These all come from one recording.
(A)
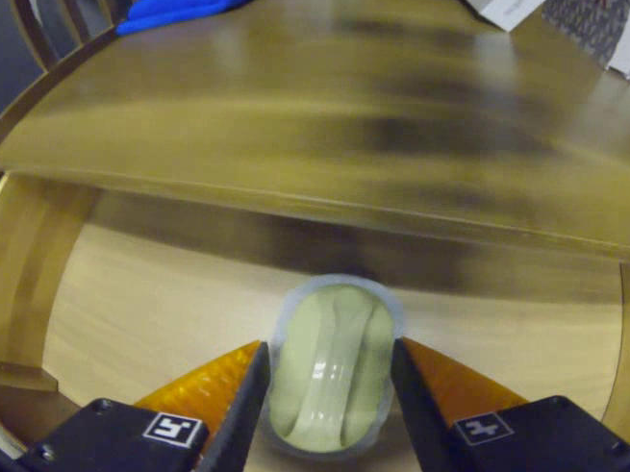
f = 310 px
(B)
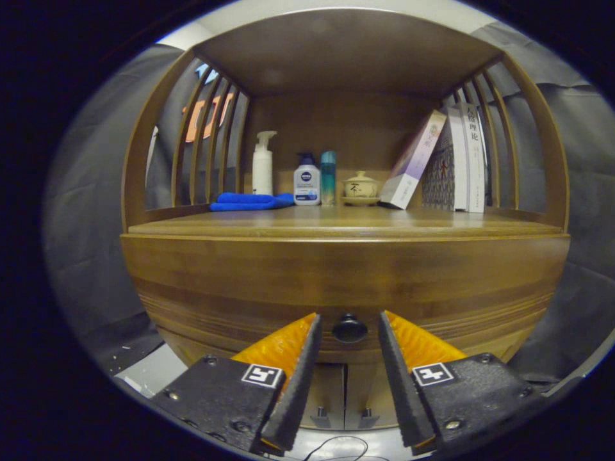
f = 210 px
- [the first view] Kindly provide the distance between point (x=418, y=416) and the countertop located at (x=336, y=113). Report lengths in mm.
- Roughly 124 mm.
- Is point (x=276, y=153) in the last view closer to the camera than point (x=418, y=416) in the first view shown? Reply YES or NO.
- NO.
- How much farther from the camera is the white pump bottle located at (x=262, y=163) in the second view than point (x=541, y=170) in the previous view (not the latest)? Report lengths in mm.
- 431 mm.
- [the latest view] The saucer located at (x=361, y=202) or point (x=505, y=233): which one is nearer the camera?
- Point (x=505, y=233).
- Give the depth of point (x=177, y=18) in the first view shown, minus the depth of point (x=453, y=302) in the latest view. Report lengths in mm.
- 60 mm.
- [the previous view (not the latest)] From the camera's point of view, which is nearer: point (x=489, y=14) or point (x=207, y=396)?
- Point (x=207, y=396).
